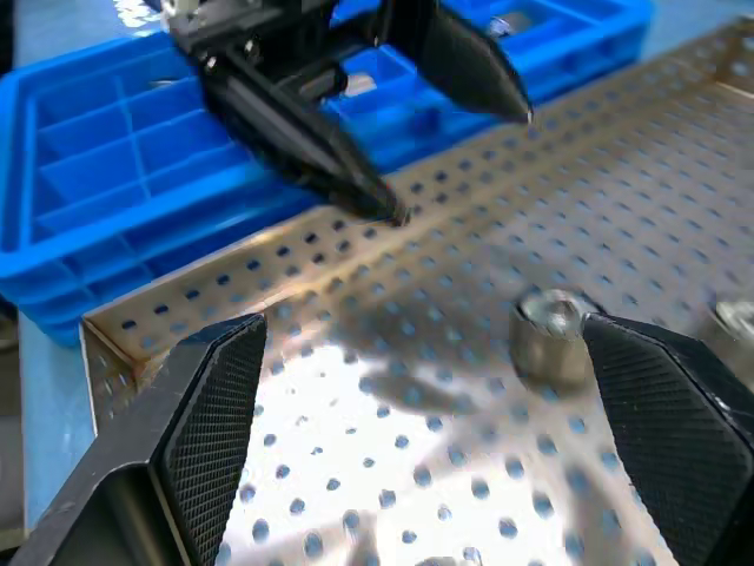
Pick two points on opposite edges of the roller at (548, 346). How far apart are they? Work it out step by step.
Physical size ≈ 3.9 cm
Endpoints: (545, 385), (555, 289)
Apparent size = √((555 − 545)² + (385 − 289)²) = 97 px
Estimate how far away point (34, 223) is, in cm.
23.7
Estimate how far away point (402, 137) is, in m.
0.23
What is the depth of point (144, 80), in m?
0.35
